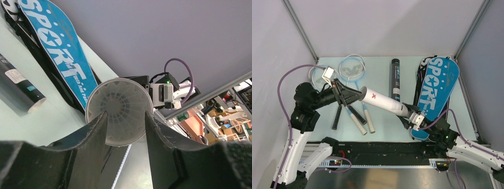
* **gripper lateral delta to the feathered shuttlecock at (118,106) (cm):** 0.7 left
* **the feathered shuttlecock at (118,106) forward separation from the fingertips along the gripper's pointing direction (cm):** 1.0
